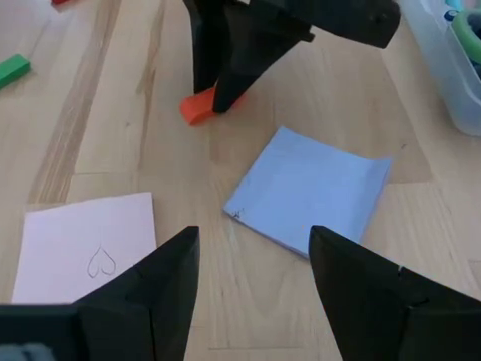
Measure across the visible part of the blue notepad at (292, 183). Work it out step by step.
True size ≈ 7.6 cm
Endpoints: (251, 166), (369, 217)
Size in the image = √((369 − 251)² + (217 − 166)²) = 129 px
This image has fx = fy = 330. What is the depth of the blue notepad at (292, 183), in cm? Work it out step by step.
Distance from the camera = focal length × true size ÷ size in the image = 330 × 7.6 ÷ 129 = 19.4 cm
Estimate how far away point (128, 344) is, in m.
0.05
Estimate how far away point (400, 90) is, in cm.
24.2
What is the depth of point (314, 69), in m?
0.26
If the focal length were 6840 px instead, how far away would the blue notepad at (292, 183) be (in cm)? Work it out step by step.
Distance from the camera = focal length × true size ÷ size in the image = 6840 × 7.6 ÷ 129 = 403.0 cm
